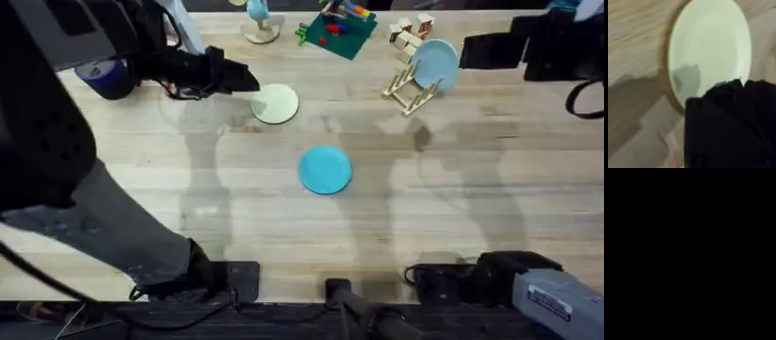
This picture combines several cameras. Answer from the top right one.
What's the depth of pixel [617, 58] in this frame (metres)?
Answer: 0.187 m
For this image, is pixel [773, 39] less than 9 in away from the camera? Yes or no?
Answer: No
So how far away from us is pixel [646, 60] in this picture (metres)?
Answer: 0.205 m
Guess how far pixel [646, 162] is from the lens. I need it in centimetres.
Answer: 21.6 cm
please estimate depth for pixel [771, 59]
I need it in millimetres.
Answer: 348 mm
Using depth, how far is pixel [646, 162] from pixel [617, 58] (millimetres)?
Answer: 84 mm
